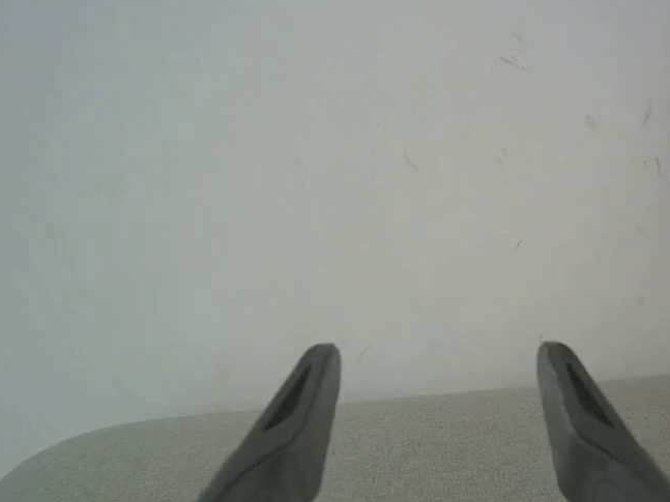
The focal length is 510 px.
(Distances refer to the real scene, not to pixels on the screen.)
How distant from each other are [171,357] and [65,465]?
0.638ft

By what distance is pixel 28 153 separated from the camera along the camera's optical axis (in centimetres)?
63.1

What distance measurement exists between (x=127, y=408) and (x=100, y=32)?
0.446m

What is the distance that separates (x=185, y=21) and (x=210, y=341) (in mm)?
356

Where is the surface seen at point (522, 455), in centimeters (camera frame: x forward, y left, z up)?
(36.0, -13.9, -15.7)

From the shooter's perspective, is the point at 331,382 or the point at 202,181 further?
the point at 202,181

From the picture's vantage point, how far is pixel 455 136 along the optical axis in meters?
0.545

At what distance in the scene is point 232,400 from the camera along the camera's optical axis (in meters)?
0.690

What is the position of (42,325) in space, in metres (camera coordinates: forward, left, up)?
(0.697, 0.346, -0.093)

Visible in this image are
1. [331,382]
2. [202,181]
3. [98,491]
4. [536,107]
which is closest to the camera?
[331,382]

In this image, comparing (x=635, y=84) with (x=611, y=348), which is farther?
(x=611, y=348)

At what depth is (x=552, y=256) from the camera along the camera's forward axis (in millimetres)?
564

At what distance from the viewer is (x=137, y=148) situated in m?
0.610

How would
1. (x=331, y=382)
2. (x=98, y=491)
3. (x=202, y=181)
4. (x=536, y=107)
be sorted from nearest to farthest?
(x=331, y=382) < (x=98, y=491) < (x=536, y=107) < (x=202, y=181)

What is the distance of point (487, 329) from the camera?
1.984 feet

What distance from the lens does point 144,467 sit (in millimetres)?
460

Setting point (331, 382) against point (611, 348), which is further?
point (611, 348)

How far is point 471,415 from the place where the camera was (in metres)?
0.434

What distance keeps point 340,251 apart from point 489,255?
0.174 m

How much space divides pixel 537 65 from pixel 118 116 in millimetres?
441

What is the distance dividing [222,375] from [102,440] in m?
0.161

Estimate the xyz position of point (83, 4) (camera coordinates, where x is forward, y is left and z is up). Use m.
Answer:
(0.572, 0.242, 0.241)

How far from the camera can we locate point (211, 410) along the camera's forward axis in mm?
699
